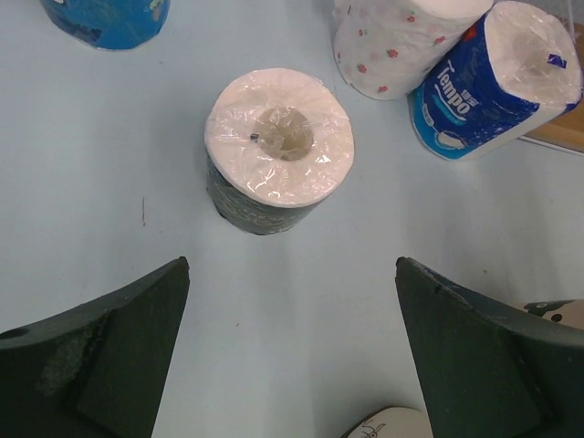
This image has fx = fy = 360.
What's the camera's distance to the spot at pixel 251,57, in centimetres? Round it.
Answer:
36 cm
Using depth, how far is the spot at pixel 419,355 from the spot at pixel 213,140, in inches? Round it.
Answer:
7 in
